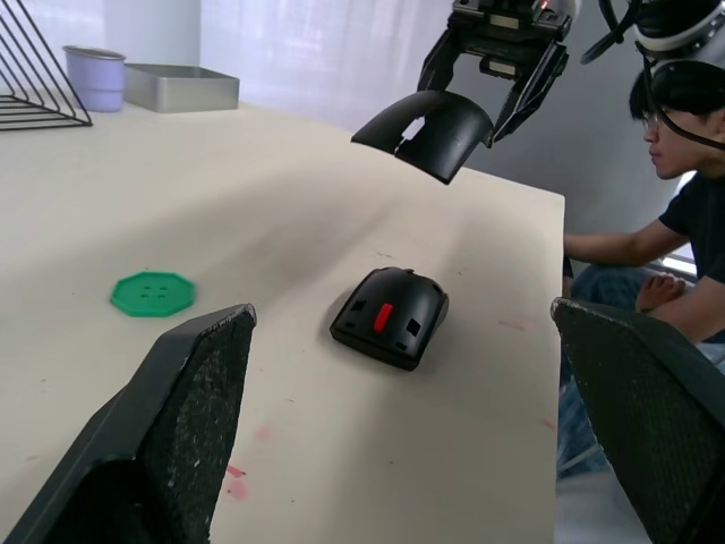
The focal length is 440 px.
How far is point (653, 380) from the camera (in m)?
0.069
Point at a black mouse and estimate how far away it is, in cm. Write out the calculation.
Location: (391, 316)
Endpoints: (353, 292), (431, 336)
Size in pixels = √((431 − 353)² + (336 − 292)²) = 90 px
Real size ≈ 5.6 cm
Depth = focal length × real size ÷ size in pixels = 440 × 5.6 ÷ 90 = 27.4 cm
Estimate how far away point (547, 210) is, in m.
0.644
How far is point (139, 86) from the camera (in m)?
0.678
